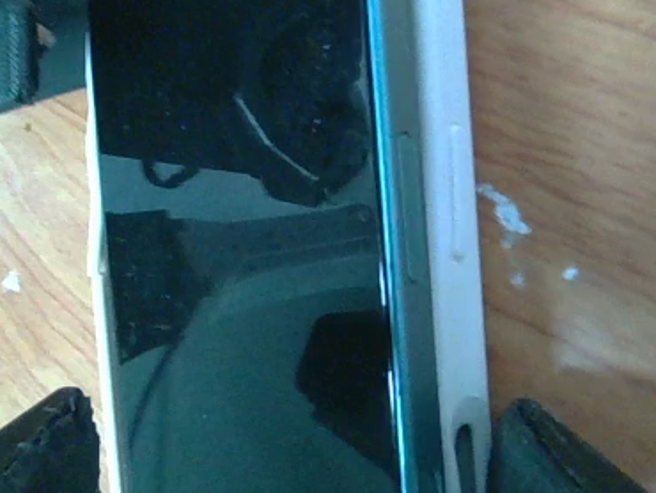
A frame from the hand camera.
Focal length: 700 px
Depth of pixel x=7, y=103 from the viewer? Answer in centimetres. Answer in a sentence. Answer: The z-distance from the camera to pixel x=7, y=103 is 10.1 cm.
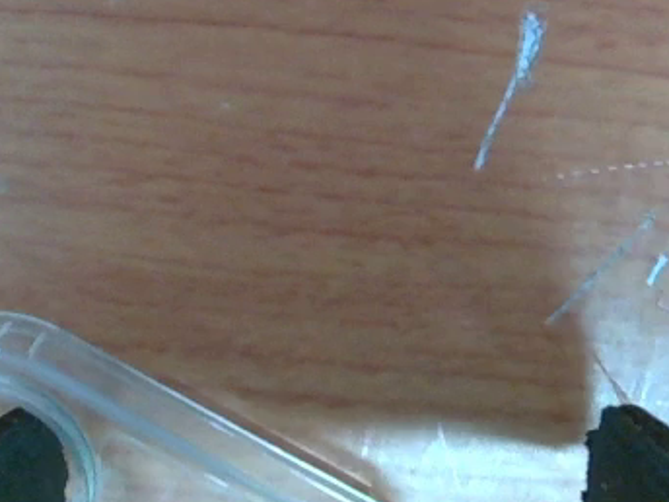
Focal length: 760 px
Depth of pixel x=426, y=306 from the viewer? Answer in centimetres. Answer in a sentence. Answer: The z-distance from the camera to pixel x=426, y=306 is 9.7 cm.
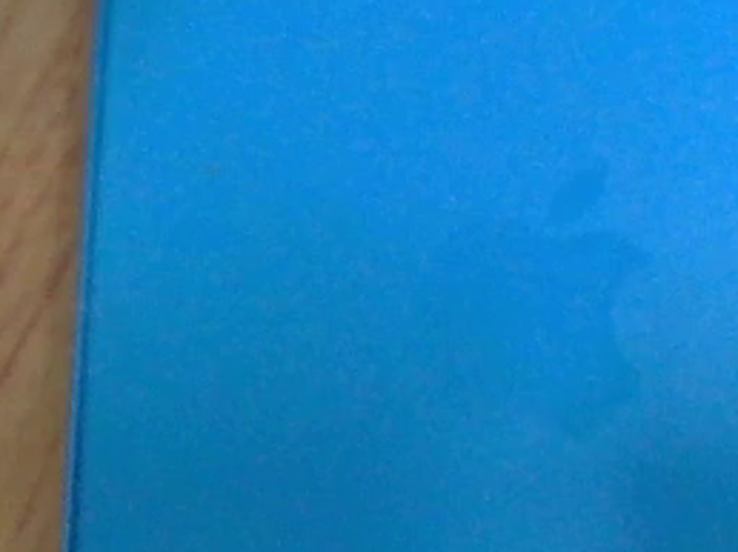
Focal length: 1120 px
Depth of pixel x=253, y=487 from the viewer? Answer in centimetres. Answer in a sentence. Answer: The z-distance from the camera to pixel x=253, y=487 is 8.5 cm.
